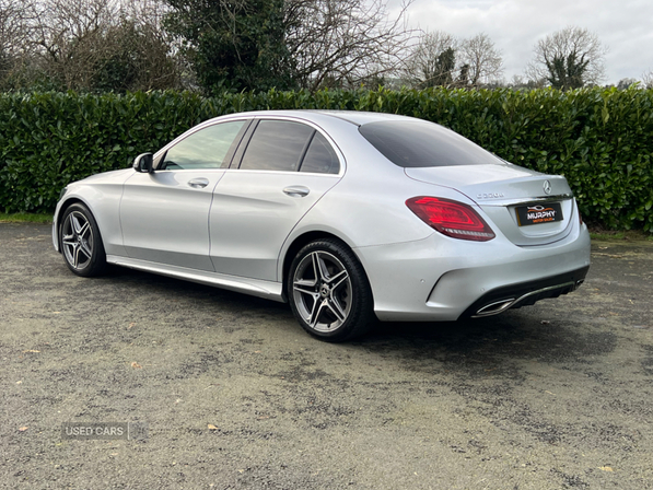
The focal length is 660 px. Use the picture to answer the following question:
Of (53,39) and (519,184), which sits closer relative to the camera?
(519,184)

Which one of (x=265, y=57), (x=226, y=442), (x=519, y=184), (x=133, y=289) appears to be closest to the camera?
(x=226, y=442)

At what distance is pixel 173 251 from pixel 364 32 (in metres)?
11.6

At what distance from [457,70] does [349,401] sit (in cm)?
1426

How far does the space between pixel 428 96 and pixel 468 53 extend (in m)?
44.7

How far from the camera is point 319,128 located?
16.2 ft

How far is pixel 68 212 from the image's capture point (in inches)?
264

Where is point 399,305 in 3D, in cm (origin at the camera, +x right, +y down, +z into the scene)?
(46, 38, 419)

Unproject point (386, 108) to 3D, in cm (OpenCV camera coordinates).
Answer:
(91, -207, 1008)

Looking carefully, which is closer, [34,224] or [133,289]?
[133,289]

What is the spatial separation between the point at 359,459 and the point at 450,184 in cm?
192

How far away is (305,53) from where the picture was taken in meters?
16.5

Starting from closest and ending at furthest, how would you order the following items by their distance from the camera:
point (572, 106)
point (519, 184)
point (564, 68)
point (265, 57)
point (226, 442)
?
point (226, 442) → point (519, 184) → point (572, 106) → point (265, 57) → point (564, 68)

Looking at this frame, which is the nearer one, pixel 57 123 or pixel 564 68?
pixel 57 123

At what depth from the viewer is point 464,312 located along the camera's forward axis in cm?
405

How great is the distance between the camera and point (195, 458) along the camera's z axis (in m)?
2.94

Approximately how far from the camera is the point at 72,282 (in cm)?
646

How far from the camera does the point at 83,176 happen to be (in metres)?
11.0

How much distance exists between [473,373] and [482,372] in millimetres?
69

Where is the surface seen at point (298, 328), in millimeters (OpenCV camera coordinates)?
(-217, 640, 5070)

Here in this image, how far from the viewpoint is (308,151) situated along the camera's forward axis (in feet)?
16.1

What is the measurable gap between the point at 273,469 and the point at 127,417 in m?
0.94

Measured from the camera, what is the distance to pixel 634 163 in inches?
370
